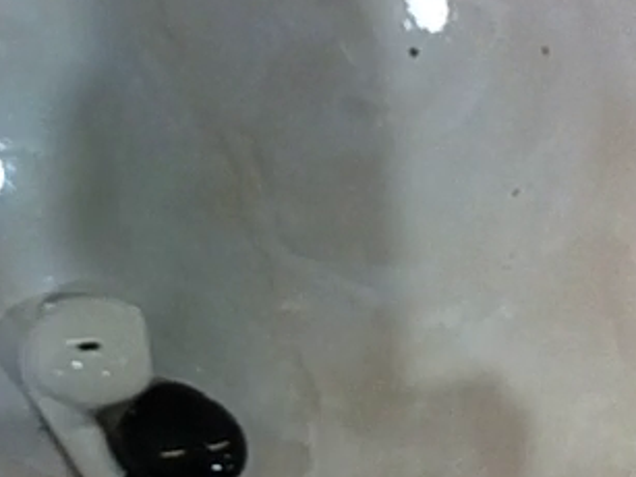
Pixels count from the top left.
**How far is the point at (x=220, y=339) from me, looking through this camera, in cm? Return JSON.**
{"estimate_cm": 10.2}

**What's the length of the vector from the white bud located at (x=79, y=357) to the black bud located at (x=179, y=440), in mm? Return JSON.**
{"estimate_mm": 18}

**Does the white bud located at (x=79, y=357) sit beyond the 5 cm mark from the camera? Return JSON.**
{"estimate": true}

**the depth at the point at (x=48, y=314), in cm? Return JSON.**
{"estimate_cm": 9.3}

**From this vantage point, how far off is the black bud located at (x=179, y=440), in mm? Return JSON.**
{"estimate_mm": 94}

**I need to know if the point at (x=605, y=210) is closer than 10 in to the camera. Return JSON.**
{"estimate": true}

